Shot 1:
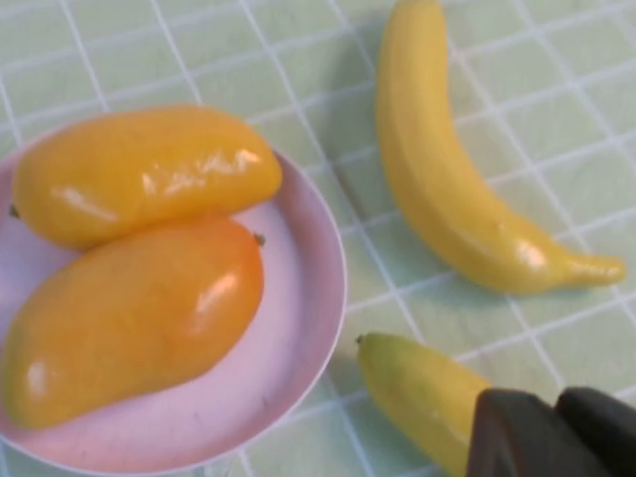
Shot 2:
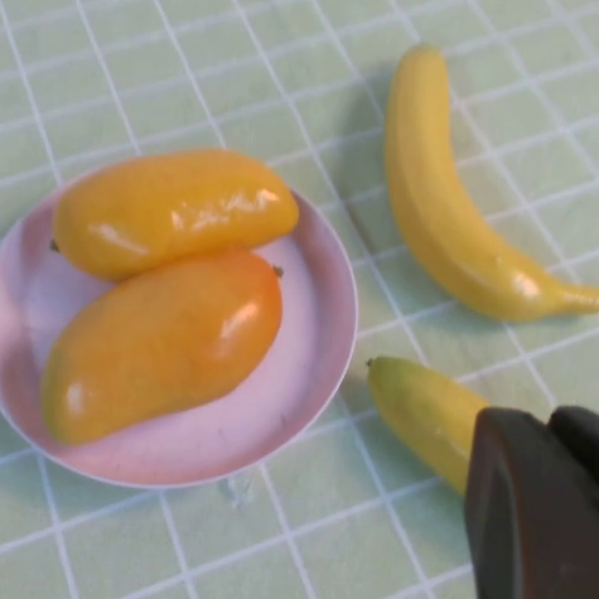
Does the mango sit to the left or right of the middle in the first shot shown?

left

